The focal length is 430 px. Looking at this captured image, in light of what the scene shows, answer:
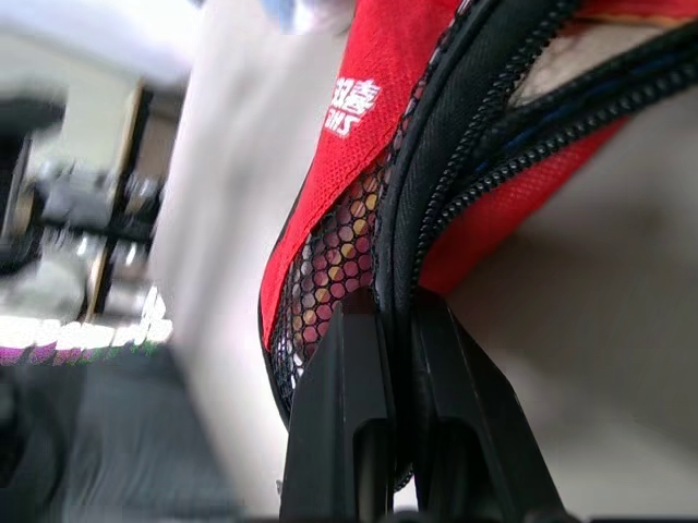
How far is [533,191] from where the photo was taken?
0.295ft

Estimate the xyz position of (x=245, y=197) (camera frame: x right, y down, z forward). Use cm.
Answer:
(-6.6, -4.4, 29.5)

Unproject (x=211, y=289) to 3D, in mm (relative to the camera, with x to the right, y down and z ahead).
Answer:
(-102, 22, 331)

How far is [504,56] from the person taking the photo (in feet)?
0.24

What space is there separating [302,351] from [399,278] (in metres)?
0.04

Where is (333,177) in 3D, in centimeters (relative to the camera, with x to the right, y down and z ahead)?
(-0.2, -2.1, 10.8)

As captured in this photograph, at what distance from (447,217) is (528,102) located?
0.083 ft

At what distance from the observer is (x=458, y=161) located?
3.10 inches

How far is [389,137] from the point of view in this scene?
97mm

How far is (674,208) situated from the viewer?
0.08 metres

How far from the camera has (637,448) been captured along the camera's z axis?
3.23 inches

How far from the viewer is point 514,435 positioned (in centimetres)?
6.0

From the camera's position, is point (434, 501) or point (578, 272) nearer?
point (434, 501)

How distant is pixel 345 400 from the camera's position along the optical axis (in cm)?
6.2

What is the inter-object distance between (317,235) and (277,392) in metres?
0.05

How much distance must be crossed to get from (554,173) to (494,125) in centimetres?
1.7

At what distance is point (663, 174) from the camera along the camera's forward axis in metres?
0.08

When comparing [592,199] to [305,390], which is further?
[592,199]

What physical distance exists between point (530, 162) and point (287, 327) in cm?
6.9
